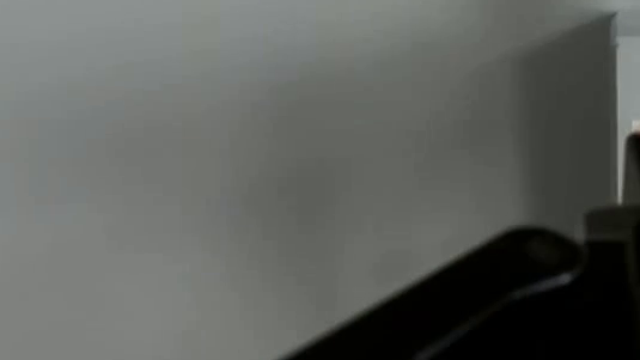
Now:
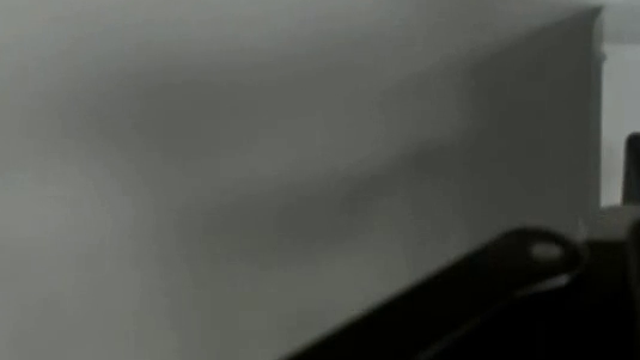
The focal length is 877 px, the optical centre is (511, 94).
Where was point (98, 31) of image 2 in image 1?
[239, 41]
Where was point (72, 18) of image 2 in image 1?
[220, 31]
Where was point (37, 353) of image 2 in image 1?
[180, 295]
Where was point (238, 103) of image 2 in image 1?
[343, 92]
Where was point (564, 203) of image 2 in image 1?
[589, 162]
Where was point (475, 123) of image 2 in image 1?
[522, 103]
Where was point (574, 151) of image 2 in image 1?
[596, 121]
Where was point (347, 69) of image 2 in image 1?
[426, 65]
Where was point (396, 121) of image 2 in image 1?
[462, 102]
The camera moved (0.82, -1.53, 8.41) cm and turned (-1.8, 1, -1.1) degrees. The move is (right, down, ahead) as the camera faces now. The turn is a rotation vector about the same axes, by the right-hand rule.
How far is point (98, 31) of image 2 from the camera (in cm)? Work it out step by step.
Match in image 1: (239, 41)
Lens distortion: small
Corrected for the turn = (239, 41) rotated by (1.8, -1, 1.1) degrees = (223, 8)
Shift in x = 223 - 98 = 125 px
Pixels from centre = 223 - 511 = -288 px
Depth = (focal length · move right - pixels from centre · move ahead) / shift = (877 · 0.82 - (-288) · 8.41) / 125 = (719.14 - (-2422.08)) / 125 = 3141.22 / 125 = 25.1 cm
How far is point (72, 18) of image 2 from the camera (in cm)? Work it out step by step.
Match in image 1: (220, 31)
Lens distortion: small
Corrected for the turn = (220, 31) rotated by (1.8, -1, 1.1) degrees = (204, -3)
Shift in x = 204 - 72 = 132 px
Pixels from centre = 204 - 511 = -307 px
Depth = (focal length · move right - pixels from centre · move ahead) / shift = (877 · 0.82 - (-307) · 8.41) / 132 = (719.14 - (-2581.87)) / 132 = 3301.01 / 132 = 25.0 cm
